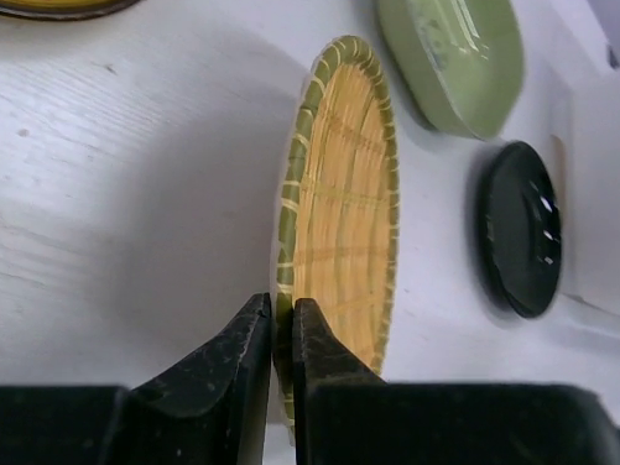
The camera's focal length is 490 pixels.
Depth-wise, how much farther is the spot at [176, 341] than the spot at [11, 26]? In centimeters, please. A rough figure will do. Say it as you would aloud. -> Three centimetres.
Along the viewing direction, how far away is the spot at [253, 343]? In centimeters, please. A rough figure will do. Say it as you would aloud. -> Ten centimetres.
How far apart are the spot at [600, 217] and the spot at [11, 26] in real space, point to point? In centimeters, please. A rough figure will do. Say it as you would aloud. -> Forty-seven centimetres.
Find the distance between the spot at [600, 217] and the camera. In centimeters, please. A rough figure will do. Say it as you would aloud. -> Forty-five centimetres.
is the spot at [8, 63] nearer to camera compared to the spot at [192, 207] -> Yep.
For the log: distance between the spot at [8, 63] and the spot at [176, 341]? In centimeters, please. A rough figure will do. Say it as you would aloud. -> Twelve centimetres.
